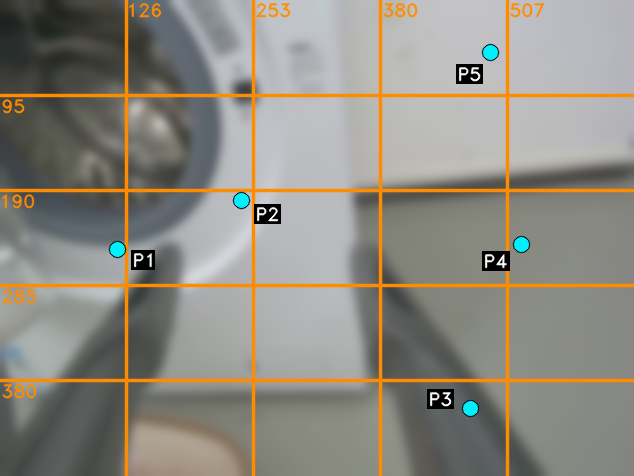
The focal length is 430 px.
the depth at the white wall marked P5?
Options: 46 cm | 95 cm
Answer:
95 cm
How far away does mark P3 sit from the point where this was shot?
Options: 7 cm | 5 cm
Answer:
7 cm
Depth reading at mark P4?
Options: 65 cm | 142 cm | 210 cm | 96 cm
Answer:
96 cm
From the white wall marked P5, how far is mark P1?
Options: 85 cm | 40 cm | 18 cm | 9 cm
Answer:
85 cm
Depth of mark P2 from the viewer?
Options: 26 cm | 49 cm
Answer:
49 cm
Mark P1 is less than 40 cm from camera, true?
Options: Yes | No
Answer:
No
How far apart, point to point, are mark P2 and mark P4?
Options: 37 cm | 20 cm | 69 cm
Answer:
69 cm
